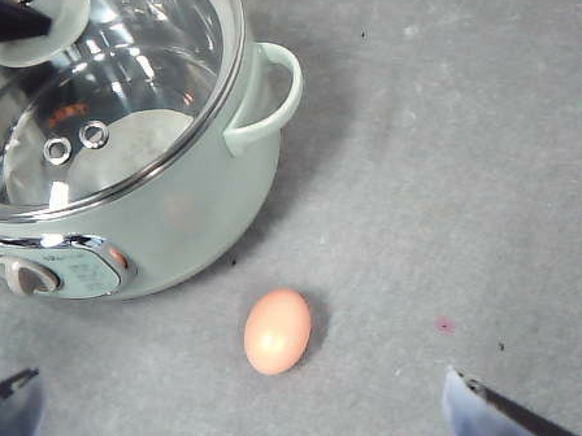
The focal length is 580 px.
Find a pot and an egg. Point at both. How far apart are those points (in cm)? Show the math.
Pot: at (196, 209), depth ≈ 36.7 cm
Egg: at (278, 330), depth ≈ 37.8 cm
Offset across the image ≈ 9.3 cm
Depth offset = 37.8 - 36.7 = 1.1 cm
Total distance = sqrt(offset across the image^2 + depth offset^2) = sqrt(9.3^2 + 1.1^2) = 9.4 cm
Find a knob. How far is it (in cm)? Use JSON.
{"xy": [68, 17], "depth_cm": 34.2}
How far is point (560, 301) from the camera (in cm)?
38.3
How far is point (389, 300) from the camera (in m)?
0.408
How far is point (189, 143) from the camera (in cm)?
33.3
